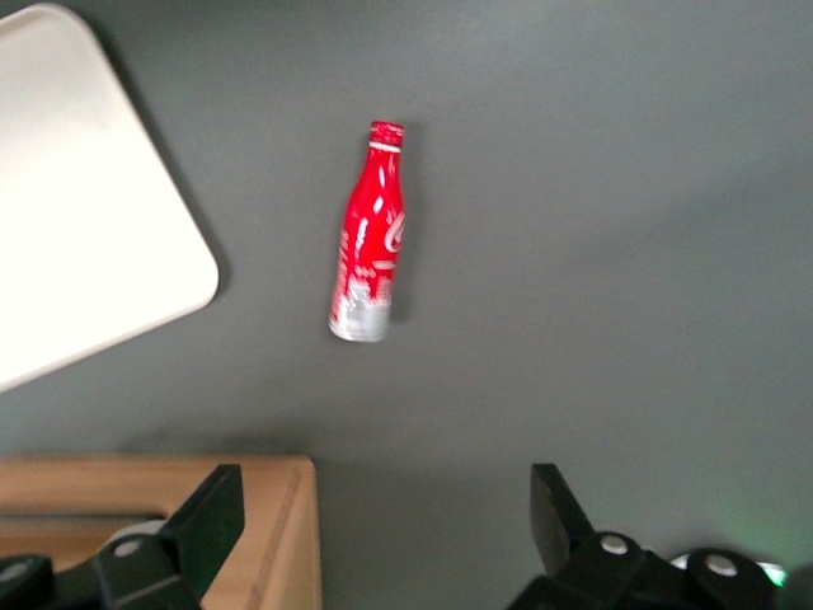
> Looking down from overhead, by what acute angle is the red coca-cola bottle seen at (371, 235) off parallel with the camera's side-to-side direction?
roughly 81°
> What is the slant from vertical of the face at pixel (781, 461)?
roughly 90°
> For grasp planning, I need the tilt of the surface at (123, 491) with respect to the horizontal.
roughly 90°
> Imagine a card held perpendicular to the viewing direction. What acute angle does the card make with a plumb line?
roughly 74°
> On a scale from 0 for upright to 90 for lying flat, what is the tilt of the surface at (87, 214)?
roughly 89°
